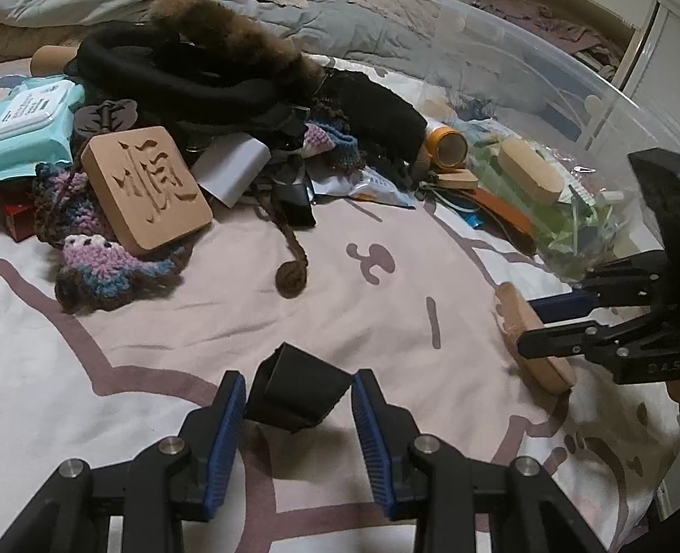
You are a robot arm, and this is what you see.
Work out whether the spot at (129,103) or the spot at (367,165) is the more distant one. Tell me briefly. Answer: The spot at (367,165), by depth.
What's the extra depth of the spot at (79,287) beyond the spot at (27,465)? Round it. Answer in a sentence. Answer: The gap is 0.05 m.
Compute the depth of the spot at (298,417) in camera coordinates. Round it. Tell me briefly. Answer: Around 0.11 m.
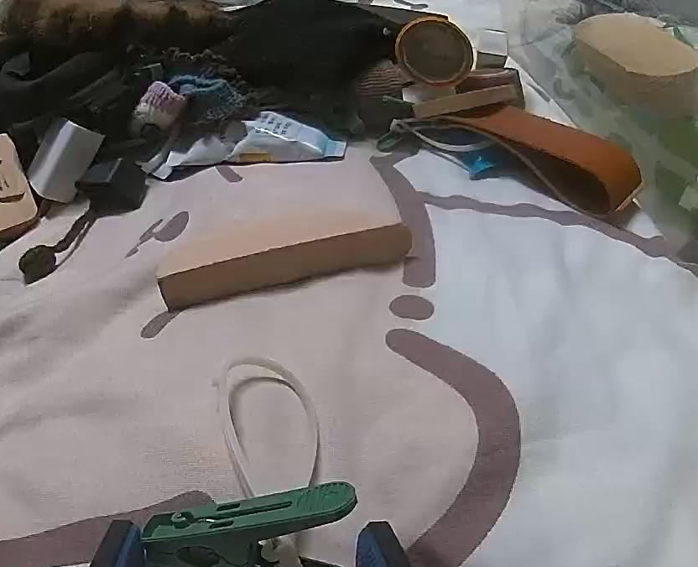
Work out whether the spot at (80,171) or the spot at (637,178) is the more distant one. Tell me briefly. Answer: The spot at (80,171), by depth.
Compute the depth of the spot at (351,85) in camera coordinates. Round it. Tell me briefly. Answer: Around 0.27 m.
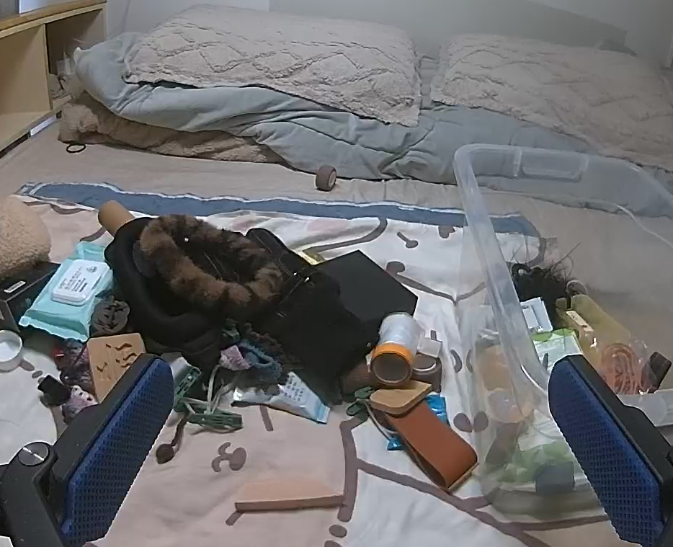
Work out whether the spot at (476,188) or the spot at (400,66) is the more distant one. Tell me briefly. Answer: The spot at (400,66), by depth.
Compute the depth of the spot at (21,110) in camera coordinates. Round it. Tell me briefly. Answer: Around 0.97 m.
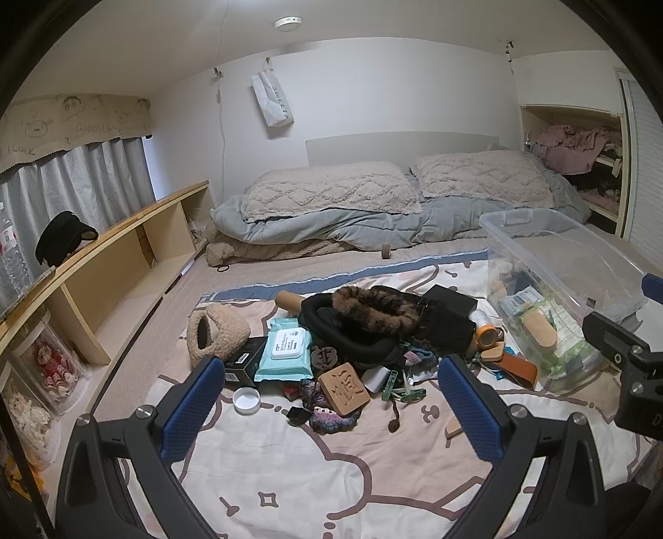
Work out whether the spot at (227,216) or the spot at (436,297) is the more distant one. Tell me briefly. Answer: The spot at (227,216), by depth.
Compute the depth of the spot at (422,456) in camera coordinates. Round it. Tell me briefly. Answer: Around 0.28 m.
